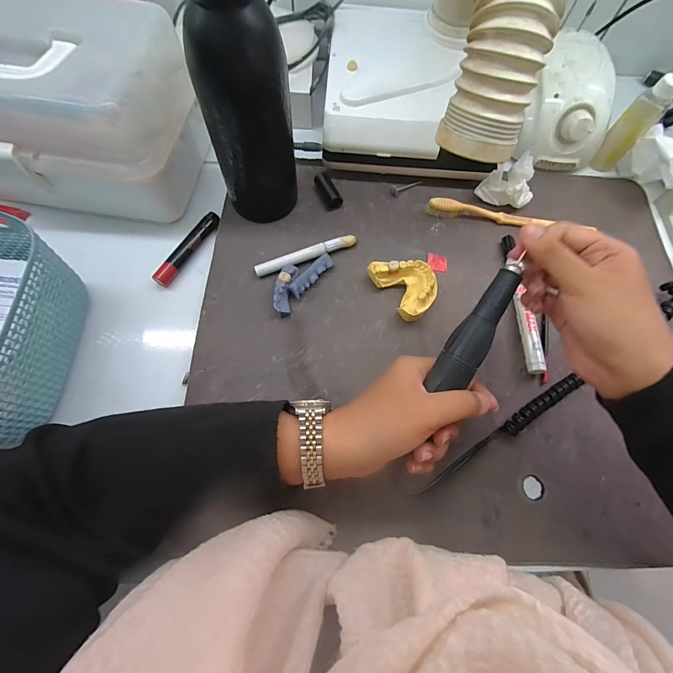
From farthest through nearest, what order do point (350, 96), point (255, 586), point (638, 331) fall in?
point (350, 96) → point (638, 331) → point (255, 586)

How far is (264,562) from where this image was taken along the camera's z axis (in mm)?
179

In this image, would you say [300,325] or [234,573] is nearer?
[234,573]

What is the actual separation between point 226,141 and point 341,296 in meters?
0.165

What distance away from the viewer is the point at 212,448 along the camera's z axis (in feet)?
0.735

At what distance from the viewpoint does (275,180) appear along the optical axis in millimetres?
329

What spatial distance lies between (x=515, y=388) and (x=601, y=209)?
0.255 m

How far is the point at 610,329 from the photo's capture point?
20.7cm

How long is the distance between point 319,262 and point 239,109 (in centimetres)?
13.9

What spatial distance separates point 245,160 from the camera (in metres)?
0.305

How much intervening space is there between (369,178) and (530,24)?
0.661 feet

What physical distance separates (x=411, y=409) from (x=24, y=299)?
0.911 feet

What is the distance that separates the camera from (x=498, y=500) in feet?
0.926

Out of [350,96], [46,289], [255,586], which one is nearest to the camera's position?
[255,586]

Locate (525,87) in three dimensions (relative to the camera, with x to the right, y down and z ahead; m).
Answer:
(0.130, -0.172, 0.232)

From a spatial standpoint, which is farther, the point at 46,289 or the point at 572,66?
the point at 572,66

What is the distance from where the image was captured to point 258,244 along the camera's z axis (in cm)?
35.9

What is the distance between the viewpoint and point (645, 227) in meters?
0.381

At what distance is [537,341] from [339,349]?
0.597ft

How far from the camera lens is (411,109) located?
0.337m

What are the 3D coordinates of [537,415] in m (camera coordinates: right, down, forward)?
(0.171, 0.067, 0.295)

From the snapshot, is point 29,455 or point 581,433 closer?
point 29,455

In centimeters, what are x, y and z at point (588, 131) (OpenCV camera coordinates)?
(26.6, -21.7, 35.5)
